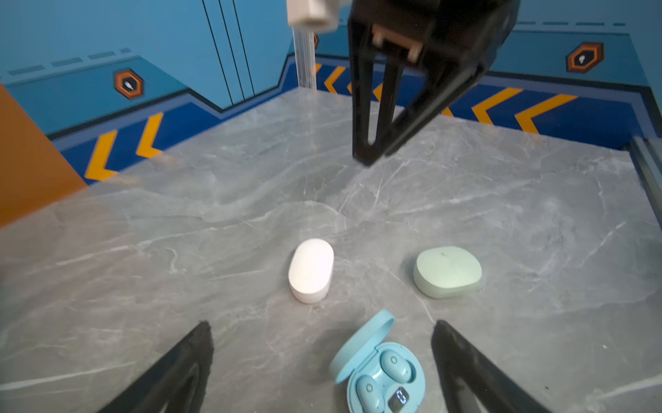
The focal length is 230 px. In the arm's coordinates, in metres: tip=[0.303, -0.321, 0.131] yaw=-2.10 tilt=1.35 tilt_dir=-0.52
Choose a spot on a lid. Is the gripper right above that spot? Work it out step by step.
Lid: at (366, 339)
Where the gripper would land: (327, 408)
Error right in the picture ≈ 0.028 m
Error up in the picture ≈ 0.025 m
Picture right, in the arm's axes = (cos(yaw), sin(yaw)) = (cos(-2.10), sin(-2.10)) = (-0.505, -0.863)
Picture up, in the arm's axes = (-sin(yaw), cos(yaw)) = (0.863, -0.505)
Move = error right · picture right + error up · picture up = 0.028 · (-0.505, -0.863) + 0.025 · (0.863, -0.505) = (0.007, -0.037) m
New position = tip + move = (0.303, -0.321) + (0.007, -0.037) = (0.310, -0.358) m
Length of the move = √(0.007² + (-0.037)²) = 0.038 m
Lined up (within 0.02 m)? 0.038 ≥ 0.02, so no
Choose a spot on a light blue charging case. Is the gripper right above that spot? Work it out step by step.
Light blue charging case: at (355, 362)
Where the gripper would land: (327, 408)
Error right in the picture ≈ 0.021 m
Error up in the picture ≈ 0.018 m
Picture right, in the arm's axes = (cos(yaw), sin(yaw)) = (cos(-2.10), sin(-2.10)) = (-0.505, -0.863)
Picture up, in the arm's axes = (-sin(yaw), cos(yaw)) = (0.863, -0.505)
Move = error right · picture right + error up · picture up = 0.021 · (-0.505, -0.863) + 0.018 · (0.863, -0.505) = (0.005, -0.027) m
New position = tip + move = (0.303, -0.321) + (0.005, -0.027) = (0.308, -0.348) m
Length of the move = √(0.005² + (-0.027)²) = 0.027 m
Lined up (within 0.02 m)? 0.027 ≥ 0.02, so no
